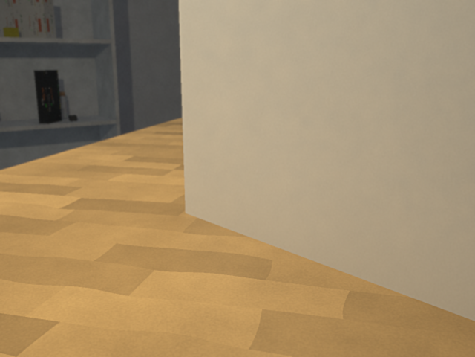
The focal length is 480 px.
Q1. Determine the additional camera distance of the spot at (x=191, y=207) over the spot at (x=376, y=50). Report lengths in metres. Reply in plain English.
A1. The extra depth of the spot at (x=191, y=207) over the spot at (x=376, y=50) is 0.092 metres.

Q2. Tell me the distance from the camera to the spot at (x=84, y=23). Report lengths in metres. Reply in plain English.
A2. In camera coordinates, the spot at (x=84, y=23) has a depth of 2.033 metres.

Q3. Which object, the spot at (x=413, y=123) or the spot at (x=209, y=209), has more distance to the camera? Reply in plain English.
A3. Depth comparison of the spot at (x=413, y=123) and the spot at (x=209, y=209): the farther is the spot at (x=209, y=209).

Q4. Between the spot at (x=287, y=195) and the spot at (x=316, y=330), which is further from where the shot was taken? Reply in plain English.
A4. Of the spot at (x=316, y=330) and the spot at (x=287, y=195), the more distant from the viewpoint is the spot at (x=287, y=195).

Q5. How far off is the spot at (x=316, y=330) from the spot at (x=413, y=123) in metres? Reply in plain English.
A5. The segment joining the spot at (x=413, y=123) and the spot at (x=316, y=330) has a length of 0.070 metres.

